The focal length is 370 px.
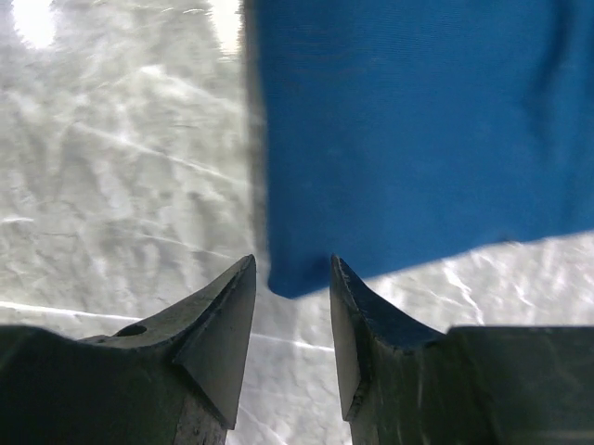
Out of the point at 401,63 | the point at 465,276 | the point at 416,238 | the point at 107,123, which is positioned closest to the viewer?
the point at 107,123

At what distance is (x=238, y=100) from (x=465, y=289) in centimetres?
17.6

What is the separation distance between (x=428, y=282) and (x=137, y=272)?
0.517 ft

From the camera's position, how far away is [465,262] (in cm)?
22.0

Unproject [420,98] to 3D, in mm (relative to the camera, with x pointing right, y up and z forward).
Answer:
(54, 57, 169)

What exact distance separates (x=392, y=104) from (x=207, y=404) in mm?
141

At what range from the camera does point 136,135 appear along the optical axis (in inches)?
5.66

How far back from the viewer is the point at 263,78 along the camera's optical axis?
149 mm

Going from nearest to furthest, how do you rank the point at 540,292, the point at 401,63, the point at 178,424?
1. the point at 178,424
2. the point at 401,63
3. the point at 540,292

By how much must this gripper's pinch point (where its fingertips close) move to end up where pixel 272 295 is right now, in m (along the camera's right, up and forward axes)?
(-0.011, -0.019, 0.036)

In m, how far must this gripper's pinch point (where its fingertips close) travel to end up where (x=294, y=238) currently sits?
0.027

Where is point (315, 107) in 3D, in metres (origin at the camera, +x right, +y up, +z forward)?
(0.005, 0.048, 0.155)

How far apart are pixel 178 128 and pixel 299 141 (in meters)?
0.050

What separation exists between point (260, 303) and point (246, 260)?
52mm

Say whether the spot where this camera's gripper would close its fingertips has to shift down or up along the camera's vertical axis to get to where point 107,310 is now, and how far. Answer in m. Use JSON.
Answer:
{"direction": "down", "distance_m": 0.021}

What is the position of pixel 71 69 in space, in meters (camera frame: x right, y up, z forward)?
(-0.084, 0.055, 0.131)

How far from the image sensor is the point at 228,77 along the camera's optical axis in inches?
5.81

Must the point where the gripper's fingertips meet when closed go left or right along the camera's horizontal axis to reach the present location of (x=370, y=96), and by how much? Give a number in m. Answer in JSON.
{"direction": "right", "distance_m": 0.035}

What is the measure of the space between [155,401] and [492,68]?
0.189 metres

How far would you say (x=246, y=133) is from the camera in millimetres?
157

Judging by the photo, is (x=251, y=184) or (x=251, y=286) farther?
(x=251, y=184)

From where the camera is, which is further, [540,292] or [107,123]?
[540,292]

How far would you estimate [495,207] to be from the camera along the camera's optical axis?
0.656 ft

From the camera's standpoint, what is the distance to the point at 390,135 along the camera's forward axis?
0.171m

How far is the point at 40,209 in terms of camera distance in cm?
14.1

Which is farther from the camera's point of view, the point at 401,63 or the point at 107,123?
the point at 401,63

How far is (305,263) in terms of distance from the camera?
7.15 inches
